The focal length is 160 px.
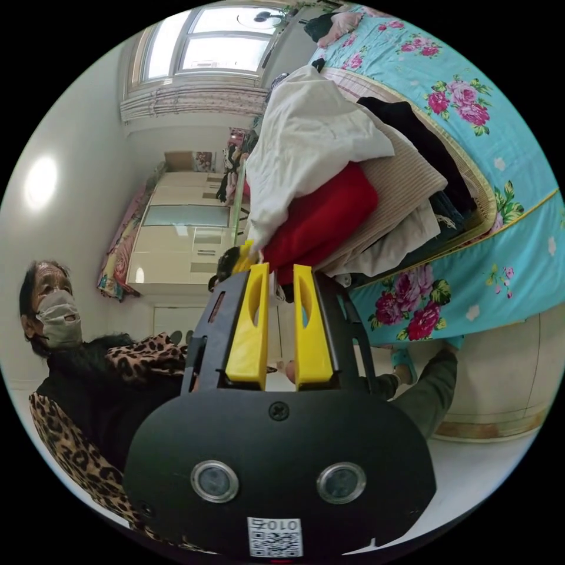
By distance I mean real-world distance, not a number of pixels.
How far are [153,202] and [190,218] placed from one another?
0.949 metres

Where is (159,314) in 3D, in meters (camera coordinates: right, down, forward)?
(-2.256, 0.495, 2.540)

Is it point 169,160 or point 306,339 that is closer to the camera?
point 306,339

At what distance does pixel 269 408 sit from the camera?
1.78 inches

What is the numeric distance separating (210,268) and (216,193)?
60.11 inches

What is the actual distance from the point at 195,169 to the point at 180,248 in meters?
2.180

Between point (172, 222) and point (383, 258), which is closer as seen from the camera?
point (383, 258)

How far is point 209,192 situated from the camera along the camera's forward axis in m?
2.795

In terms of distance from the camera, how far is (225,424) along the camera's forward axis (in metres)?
0.040

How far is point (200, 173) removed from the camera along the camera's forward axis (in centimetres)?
288.1

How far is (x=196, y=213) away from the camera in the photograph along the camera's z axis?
2.576 metres

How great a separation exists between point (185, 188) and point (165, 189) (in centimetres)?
43.3

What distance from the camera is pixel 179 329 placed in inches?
102.90

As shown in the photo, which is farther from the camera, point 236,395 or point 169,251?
point 169,251

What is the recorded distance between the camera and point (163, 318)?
100.47 inches

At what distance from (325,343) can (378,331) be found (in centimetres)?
53.1

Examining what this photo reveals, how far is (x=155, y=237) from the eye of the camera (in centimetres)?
221.1

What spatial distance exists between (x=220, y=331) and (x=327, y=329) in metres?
0.051

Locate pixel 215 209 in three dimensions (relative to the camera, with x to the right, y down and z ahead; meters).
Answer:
(-1.221, -1.457, 2.732)

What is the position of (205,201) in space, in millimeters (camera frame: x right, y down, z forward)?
(-1441, -1638, 2707)

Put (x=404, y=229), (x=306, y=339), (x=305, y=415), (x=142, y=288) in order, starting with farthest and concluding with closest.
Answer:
(x=142, y=288)
(x=404, y=229)
(x=306, y=339)
(x=305, y=415)

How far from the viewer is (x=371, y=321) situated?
1.687 ft

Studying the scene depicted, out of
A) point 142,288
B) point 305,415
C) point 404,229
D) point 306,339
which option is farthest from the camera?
point 142,288
